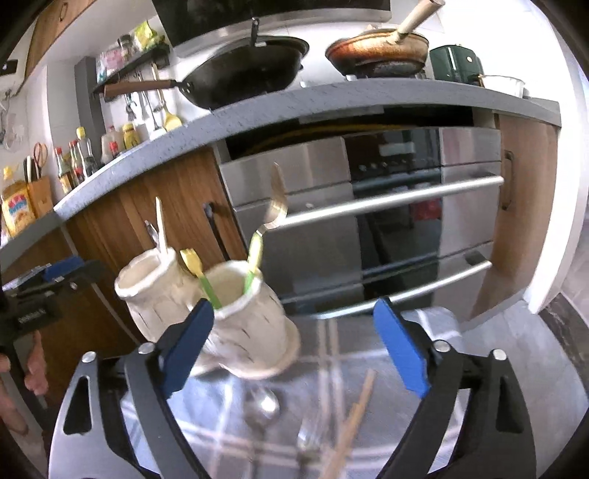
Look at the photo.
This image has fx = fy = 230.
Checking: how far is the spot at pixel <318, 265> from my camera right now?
43.2 cm
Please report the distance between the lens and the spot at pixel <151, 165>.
29.7 cm
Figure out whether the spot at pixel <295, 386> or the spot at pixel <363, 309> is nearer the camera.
the spot at pixel <295, 386>
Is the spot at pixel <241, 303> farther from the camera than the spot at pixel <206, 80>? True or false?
false
